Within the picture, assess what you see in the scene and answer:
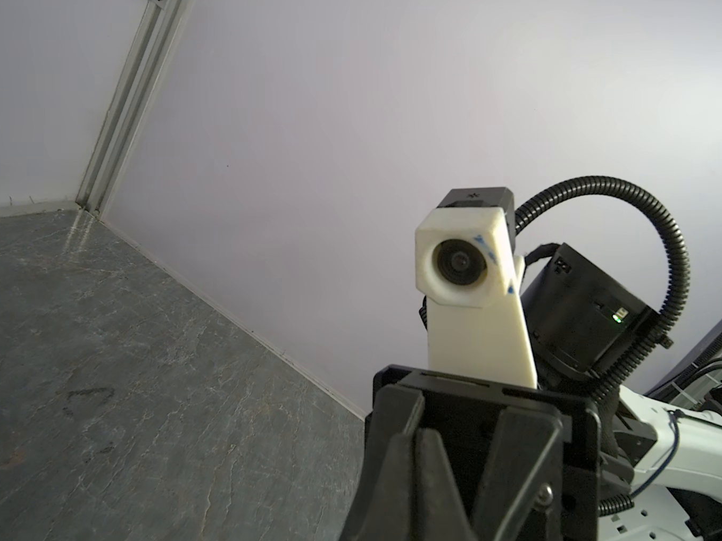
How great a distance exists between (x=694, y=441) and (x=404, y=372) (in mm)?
292

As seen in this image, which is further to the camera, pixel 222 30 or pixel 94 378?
pixel 222 30

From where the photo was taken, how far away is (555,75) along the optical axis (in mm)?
500

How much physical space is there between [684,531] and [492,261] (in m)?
0.41

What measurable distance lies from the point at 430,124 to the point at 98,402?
1.805 feet

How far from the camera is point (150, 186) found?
2.294ft

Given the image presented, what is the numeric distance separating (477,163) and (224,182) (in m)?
0.44

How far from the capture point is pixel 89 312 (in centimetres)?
53.1

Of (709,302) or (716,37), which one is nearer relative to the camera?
(716,37)

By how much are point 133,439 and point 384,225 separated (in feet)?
1.38

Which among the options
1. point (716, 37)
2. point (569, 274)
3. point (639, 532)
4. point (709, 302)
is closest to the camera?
point (569, 274)

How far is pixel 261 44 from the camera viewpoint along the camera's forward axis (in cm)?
59.4

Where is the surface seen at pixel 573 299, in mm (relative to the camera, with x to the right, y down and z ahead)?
(118, 15, 186)

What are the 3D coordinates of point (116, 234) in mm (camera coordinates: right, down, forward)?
(-412, -60, 674)

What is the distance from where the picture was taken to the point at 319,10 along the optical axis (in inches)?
22.06

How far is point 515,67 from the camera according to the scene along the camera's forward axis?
0.51 m

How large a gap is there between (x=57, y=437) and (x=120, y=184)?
0.45m

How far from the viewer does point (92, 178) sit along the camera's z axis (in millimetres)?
703

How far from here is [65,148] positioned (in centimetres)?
64.0

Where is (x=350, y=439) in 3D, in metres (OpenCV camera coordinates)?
(-0.011, 0.253, 0.595)

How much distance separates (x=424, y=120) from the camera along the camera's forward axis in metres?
0.56

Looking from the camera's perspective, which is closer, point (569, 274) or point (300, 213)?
point (569, 274)

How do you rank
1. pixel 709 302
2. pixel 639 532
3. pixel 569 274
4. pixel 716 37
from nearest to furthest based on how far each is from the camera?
1. pixel 569 274
2. pixel 639 532
3. pixel 716 37
4. pixel 709 302
